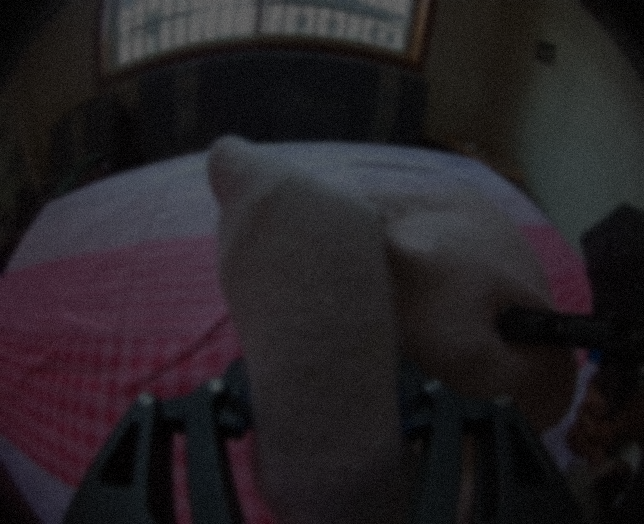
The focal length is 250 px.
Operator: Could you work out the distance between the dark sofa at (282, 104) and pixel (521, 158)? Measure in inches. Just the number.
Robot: 59.7
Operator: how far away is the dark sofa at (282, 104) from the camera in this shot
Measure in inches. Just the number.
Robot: 36.6
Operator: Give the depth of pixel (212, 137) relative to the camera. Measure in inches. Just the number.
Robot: 38.3
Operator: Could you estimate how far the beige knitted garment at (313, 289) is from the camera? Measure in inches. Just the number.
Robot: 3.4
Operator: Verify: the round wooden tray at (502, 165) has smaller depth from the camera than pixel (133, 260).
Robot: No
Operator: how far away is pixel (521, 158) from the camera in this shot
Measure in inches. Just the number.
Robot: 44.2
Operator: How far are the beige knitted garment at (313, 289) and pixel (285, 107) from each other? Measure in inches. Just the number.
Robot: 45.0
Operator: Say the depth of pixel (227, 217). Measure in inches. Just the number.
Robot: 4.2
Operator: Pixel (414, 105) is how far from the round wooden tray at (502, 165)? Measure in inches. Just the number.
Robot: 23.3
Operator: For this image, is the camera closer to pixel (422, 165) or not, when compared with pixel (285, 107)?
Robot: Yes
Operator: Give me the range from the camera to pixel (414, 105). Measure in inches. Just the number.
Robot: 42.0
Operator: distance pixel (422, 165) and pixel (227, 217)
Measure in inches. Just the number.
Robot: 19.9
